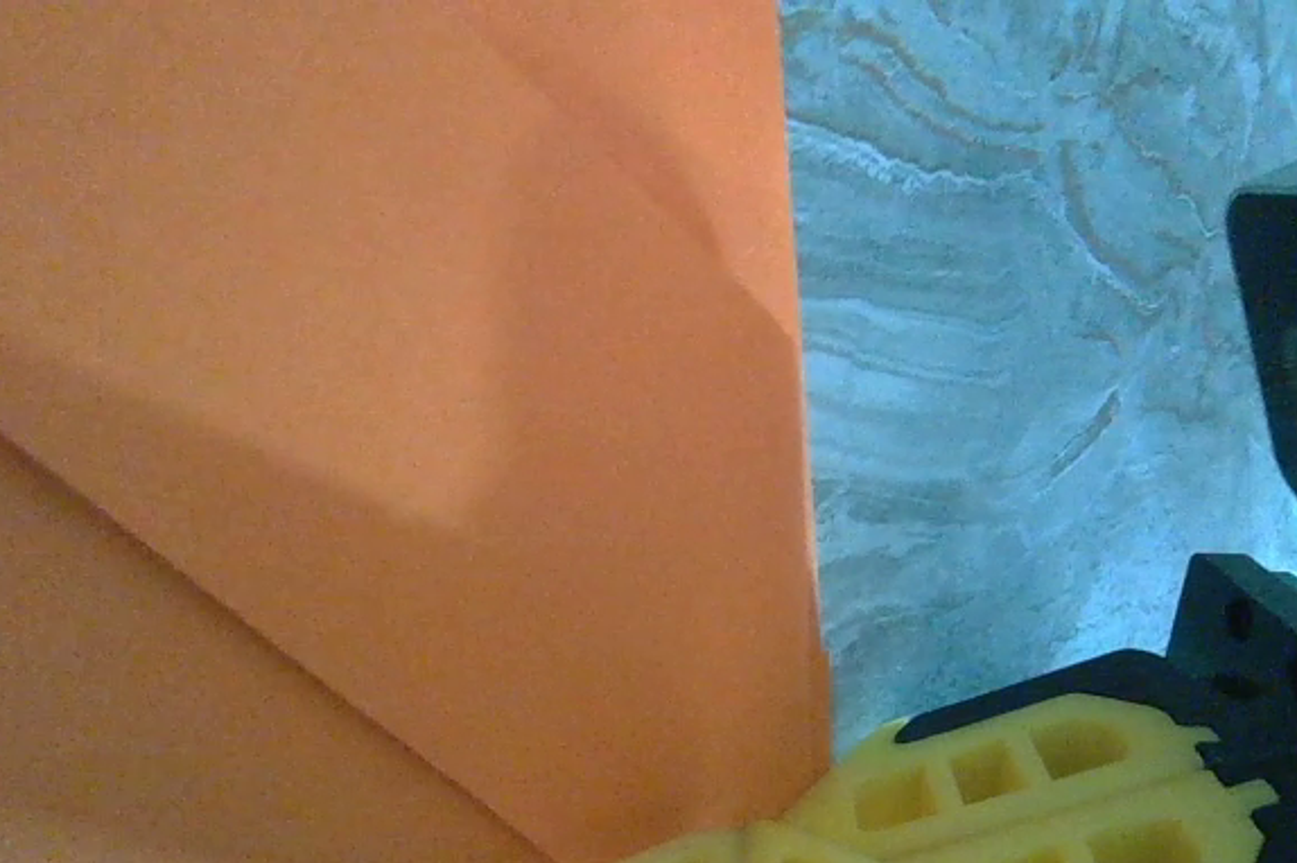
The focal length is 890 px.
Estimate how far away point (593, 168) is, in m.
0.071
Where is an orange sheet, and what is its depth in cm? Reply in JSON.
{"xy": [392, 306], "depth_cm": 6.3}
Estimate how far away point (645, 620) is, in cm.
8.8
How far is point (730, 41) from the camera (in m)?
0.077
